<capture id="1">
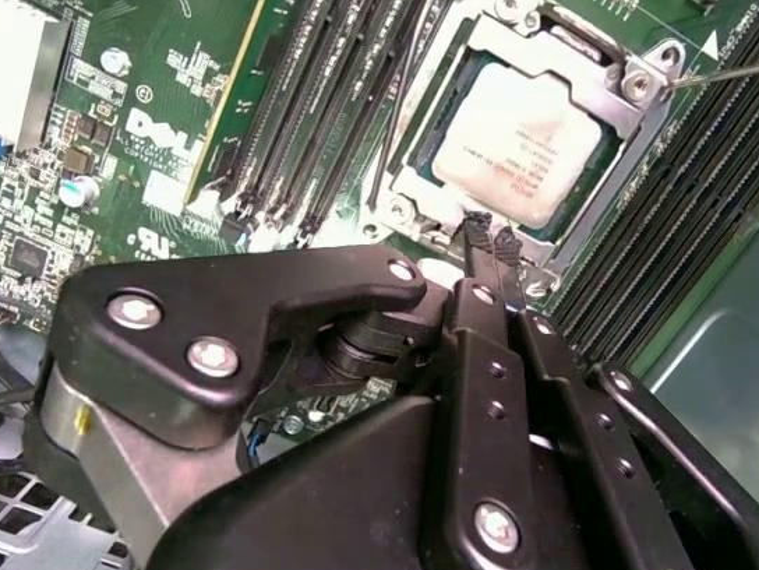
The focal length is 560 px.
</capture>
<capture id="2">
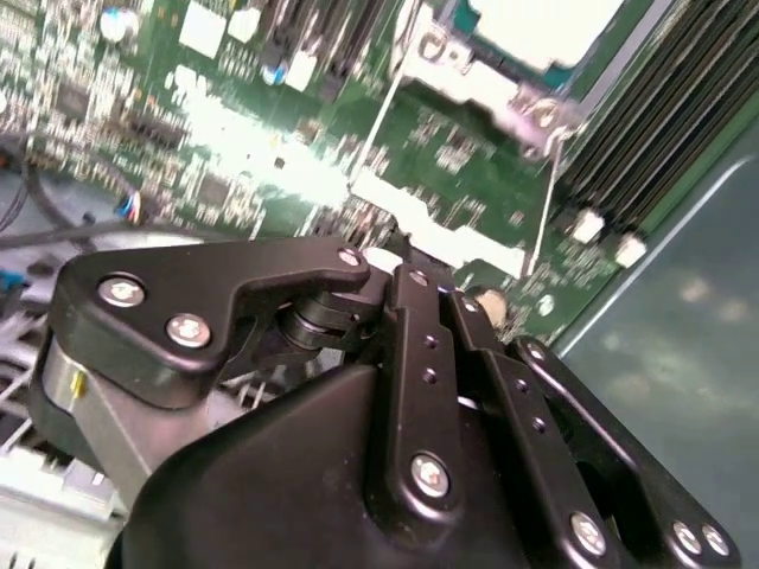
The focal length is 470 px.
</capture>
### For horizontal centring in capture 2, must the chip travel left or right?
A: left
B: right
B

